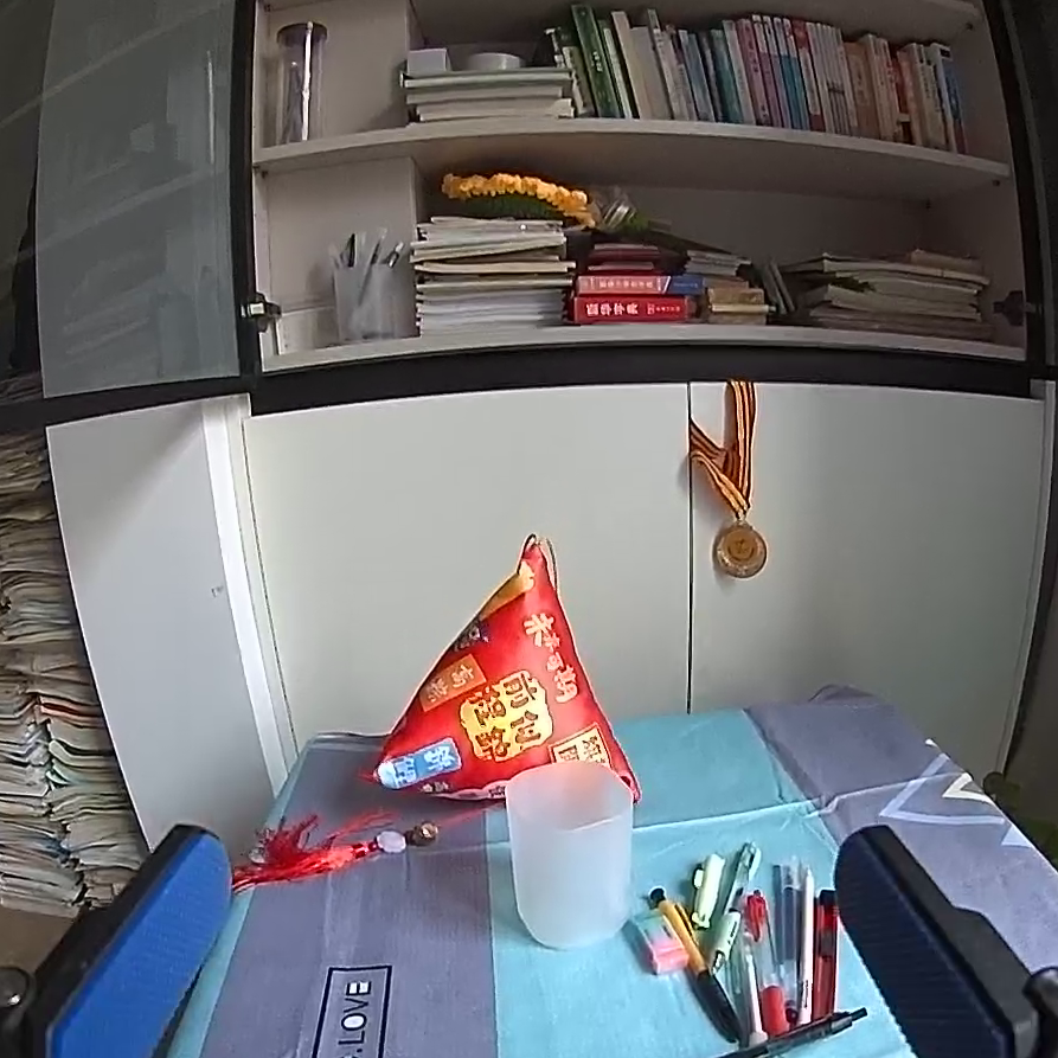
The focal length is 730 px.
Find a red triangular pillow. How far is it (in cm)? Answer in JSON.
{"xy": [508, 703], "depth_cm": 51.5}
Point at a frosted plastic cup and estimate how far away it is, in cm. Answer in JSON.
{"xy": [587, 890], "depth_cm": 40.1}
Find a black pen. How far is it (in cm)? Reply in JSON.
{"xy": [844, 1019], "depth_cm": 32.7}
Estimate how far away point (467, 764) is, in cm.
51.0
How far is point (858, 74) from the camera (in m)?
0.769
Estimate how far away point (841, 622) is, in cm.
88.9
